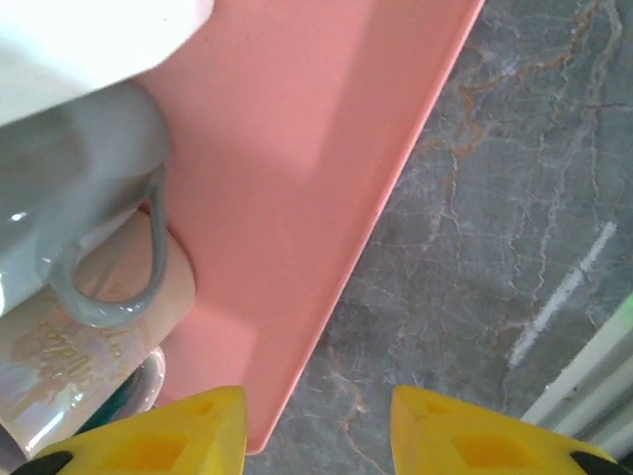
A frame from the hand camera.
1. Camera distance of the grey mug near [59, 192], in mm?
I'd say 146mm.
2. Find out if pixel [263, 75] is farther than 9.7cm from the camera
Yes
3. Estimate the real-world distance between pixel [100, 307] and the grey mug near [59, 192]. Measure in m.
Straight line: 0.04m.
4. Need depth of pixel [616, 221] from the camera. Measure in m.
Depth: 0.15m.
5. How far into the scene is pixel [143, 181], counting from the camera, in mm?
Looks like 187mm.
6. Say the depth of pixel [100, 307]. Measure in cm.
15cm or so.
